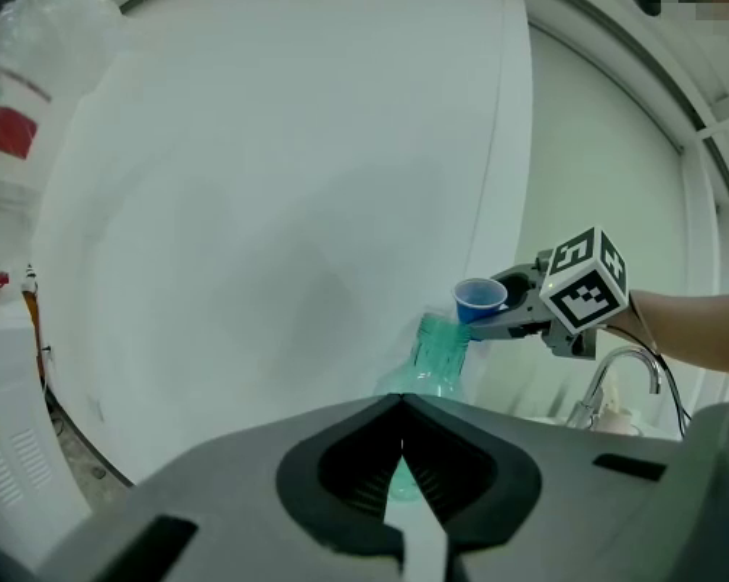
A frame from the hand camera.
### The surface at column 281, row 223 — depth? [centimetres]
37.8 cm.

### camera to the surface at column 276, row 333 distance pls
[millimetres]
385 mm.

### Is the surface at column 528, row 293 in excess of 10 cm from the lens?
Yes.

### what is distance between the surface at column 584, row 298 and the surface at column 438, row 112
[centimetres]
43.3 cm.

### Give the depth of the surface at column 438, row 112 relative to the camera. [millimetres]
349 mm.

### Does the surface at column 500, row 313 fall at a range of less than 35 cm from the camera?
Yes.

